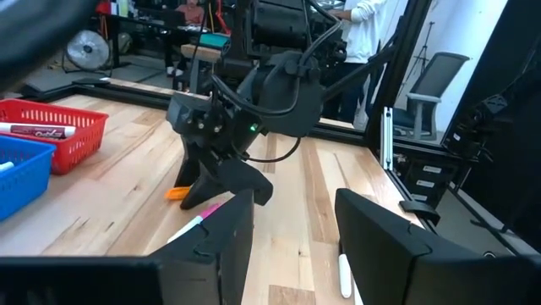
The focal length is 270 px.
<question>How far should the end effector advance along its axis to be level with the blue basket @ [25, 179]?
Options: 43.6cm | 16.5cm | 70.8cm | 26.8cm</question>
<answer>16.5cm</answer>
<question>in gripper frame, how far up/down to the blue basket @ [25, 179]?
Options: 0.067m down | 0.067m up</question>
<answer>0.067m down</answer>
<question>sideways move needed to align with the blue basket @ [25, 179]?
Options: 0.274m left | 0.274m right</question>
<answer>0.274m left</answer>
